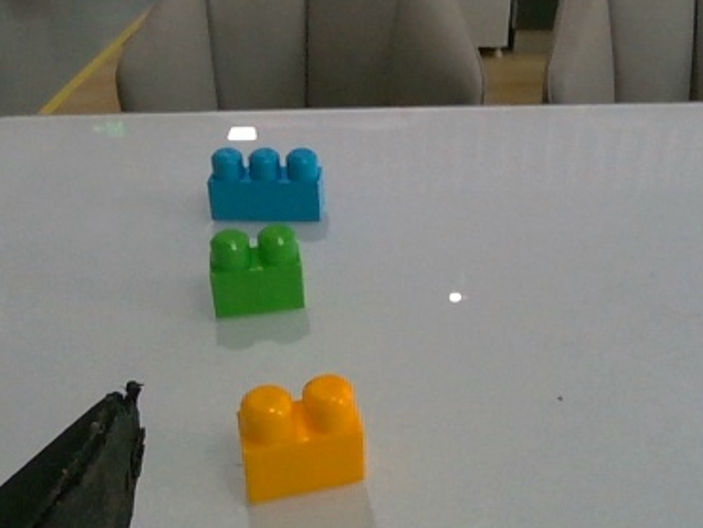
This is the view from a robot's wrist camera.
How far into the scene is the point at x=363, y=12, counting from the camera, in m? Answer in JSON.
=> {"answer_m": 1.004}
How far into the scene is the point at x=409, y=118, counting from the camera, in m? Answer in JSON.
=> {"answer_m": 0.851}
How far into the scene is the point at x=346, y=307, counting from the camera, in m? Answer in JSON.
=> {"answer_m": 0.549}
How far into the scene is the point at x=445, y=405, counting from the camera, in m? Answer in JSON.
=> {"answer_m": 0.463}
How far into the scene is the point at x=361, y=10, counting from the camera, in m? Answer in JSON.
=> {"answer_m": 1.003}
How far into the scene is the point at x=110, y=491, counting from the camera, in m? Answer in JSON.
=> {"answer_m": 0.091}
